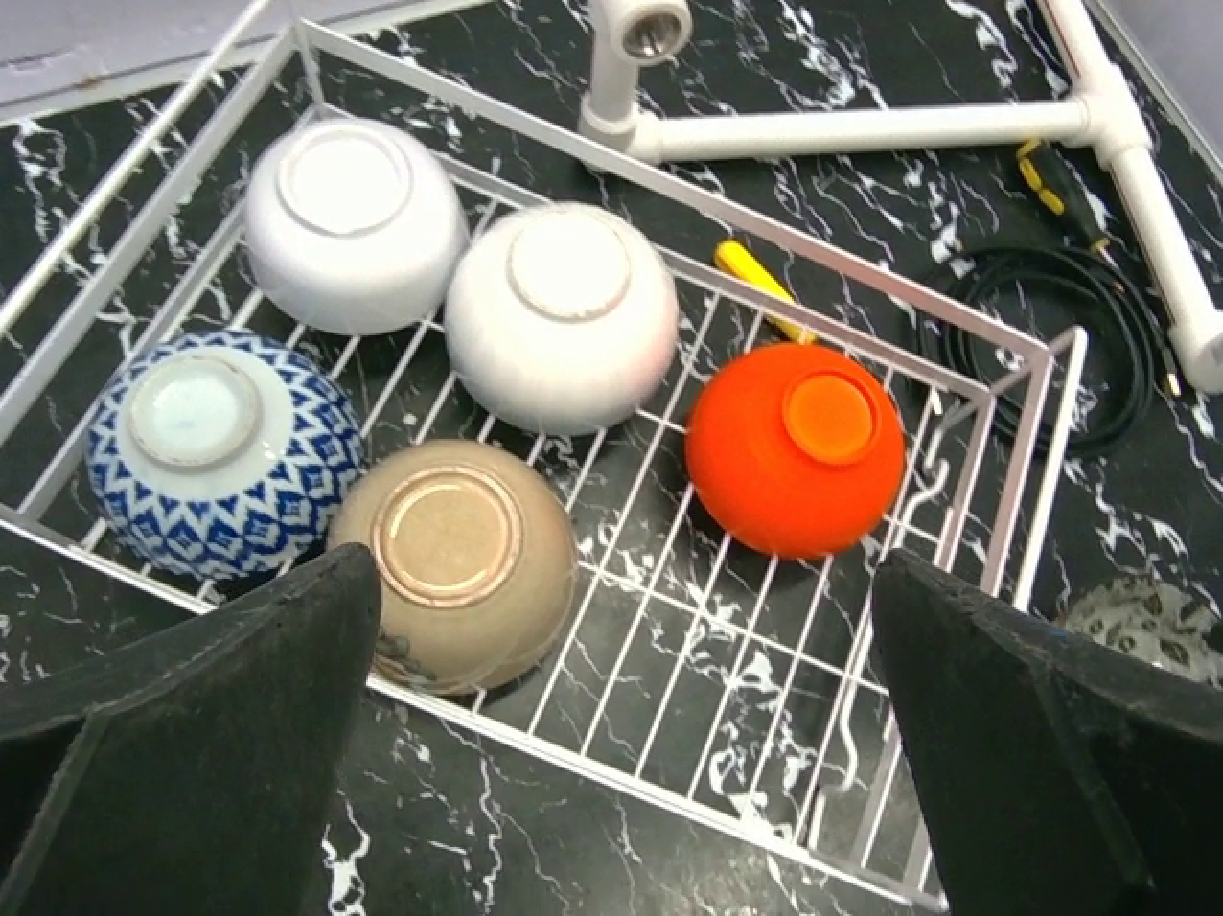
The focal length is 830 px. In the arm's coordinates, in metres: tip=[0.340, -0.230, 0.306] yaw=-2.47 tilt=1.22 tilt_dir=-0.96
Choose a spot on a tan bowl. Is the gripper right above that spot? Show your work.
Tan bowl: pixel (457, 514)
Spot straight below the gripper: (532, 689)
Error right in the picture ≈ -0.038 m
Error up in the picture ≈ 0.058 m
Picture right, in the arm's axes = (cos(yaw), sin(yaw)) = (cos(-2.47), sin(-2.47)) = (-0.783, -0.622)
Picture up, in the arm's axes = (-sin(yaw), cos(yaw)) = (0.622, -0.783)
Move = error right × picture right + error up × picture up = -0.038 × (-0.783, -0.622) + 0.058 × (0.622, -0.783) = (0.066, -0.022) m
New position = tip + move = (0.340, -0.230) + (0.066, -0.022) = (0.406, -0.252) m
Distance to move = √(0.066² + (-0.022)²) = 0.070 m
Lined up (within 0.02 m)? 0.070 ≥ 0.02, so no
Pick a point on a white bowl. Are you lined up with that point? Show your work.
White bowl: pixel (355, 215)
Spot straight below the gripper: (532, 689)
Error right in the picture ≈ -0.095 m
Error up in the picture ≈ 0.201 m
Picture right, in the arm's axes = (cos(yaw), sin(yaw)) = (cos(-2.47), sin(-2.47)) = (-0.783, -0.622)
Picture up, in the arm's axes = (-sin(yaw), cos(yaw)) = (0.622, -0.783)
Move = error right × picture right + error up × picture up = -0.095 × (-0.783, -0.622) + 0.201 × (0.622, -0.783) = (0.199, -0.098) m
New position = tip + move = (0.340, -0.230) + (0.199, -0.098) = (0.539, -0.328) m
Distance to move = √(0.199² + (-0.098)²) = 0.222 m
Lined up (within 0.02 m)? 0.222 ≥ 0.02, so no
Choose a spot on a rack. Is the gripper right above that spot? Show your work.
Rack: pixel (704, 700)
Spot straight below the gripper: (532, 689)
Error right in the picture ≈ 0.090 m
Error up in the picture ≈ -0.005 m
Picture right, in the arm's axes = (cos(yaw), sin(yaw)) = (cos(-2.47), sin(-2.47)) = (-0.783, -0.622)
Picture up, in the arm's axes = (-sin(yaw), cos(yaw)) = (0.622, -0.783)
Move = error right × picture right + error up × picture up = 0.090 × (-0.783, -0.622) + (-0.005) × (0.622, -0.783) = (-0.074, -0.052) m
New position = tip + move = (0.340, -0.230) + (-0.074, -0.052) = (0.266, -0.282) m
Distance to move = √((-0.074)² + (-0.052)²) = 0.090 m
Lined up (within 0.02 m)? 0.090 ≥ 0.02, so no
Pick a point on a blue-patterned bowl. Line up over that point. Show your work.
Blue-patterned bowl: pixel (225, 445)
Spot straight below the gripper: (532, 689)
Error right in the picture ≈ -0.132 m
Error up in the picture ≈ 0.085 m
Picture right, in the arm's axes = (cos(yaw), sin(yaw)) = (cos(-2.47), sin(-2.47)) = (-0.783, -0.622)
Picture up, in the arm's axes = (-sin(yaw), cos(yaw)) = (0.622, -0.783)
Move = error right × picture right + error up × picture up = -0.132 × (-0.783, -0.622) + 0.085 × (0.622, -0.783) = (0.156, 0.016) m
New position = tip + move = (0.340, -0.230) + (0.156, 0.016) = (0.496, -0.214) m
Distance to move = √(0.156² + 0.016²) = 0.157 m
Lined up before moving (within 0.02 m)? 0.157 ≥ 0.02, so no
